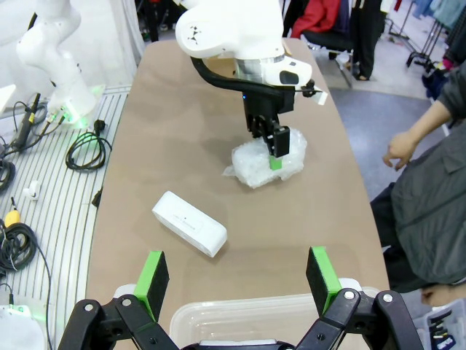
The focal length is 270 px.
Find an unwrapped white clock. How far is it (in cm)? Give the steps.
Position in the image: (190, 222)
Opposite edges: (158, 200), (222, 246)
Size in pixels = √((222 − 158)² + (246 − 200)²) = 79 px
True size ≈ 13.9 cm
Distance = focal length × true size ÷ size in pixels = 270 × 13.9 ÷ 79 = 47.5 cm
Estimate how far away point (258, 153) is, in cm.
50.6
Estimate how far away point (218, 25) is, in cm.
34.2
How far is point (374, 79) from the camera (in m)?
2.340
